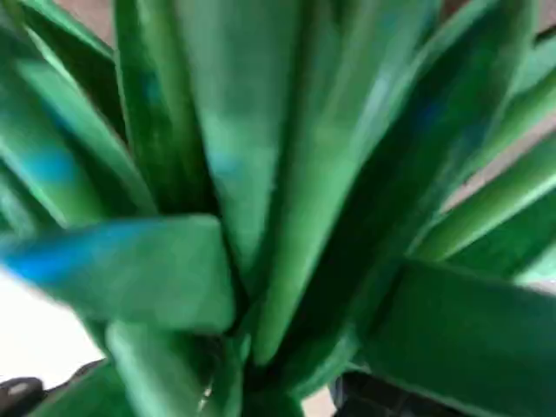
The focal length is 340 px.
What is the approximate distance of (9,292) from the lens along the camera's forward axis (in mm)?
185

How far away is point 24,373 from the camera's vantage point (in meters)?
0.288

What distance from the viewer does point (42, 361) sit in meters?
0.264

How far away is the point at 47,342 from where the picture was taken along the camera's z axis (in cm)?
23.4
